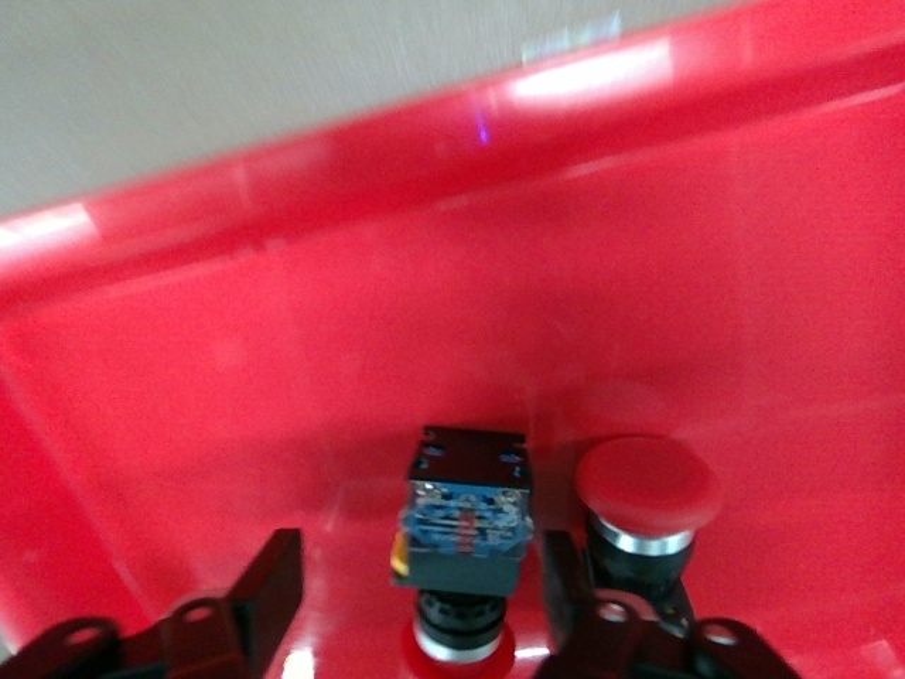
Can you tell how far the red-capped button near (648, 487) is from the camera?
a) 8.4 centimeters
b) 15.5 centimeters
c) 4.6 centimeters
=> b
will need to grip the red-capped button near (648, 487), how wide is it
a) 4.0 centimeters
b) 2.8 centimeters
=> a
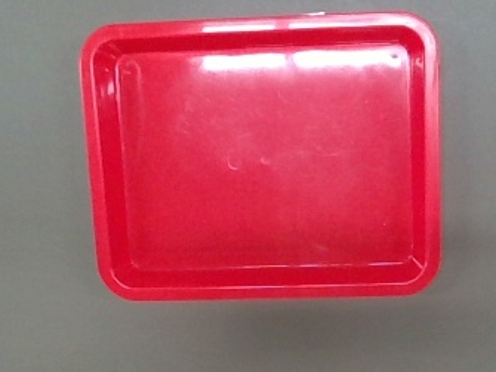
Can you tell how far the red tray near (264, 150) is from the camera?
a) 56.8 centimeters
b) 29.4 centimeters
c) 15.2 centimeters
=> a
will need to grip the red tray near (264, 150), how wide is it
a) 33.0 centimeters
b) 72.4 centimeters
c) 159.0 centimeters
=> a
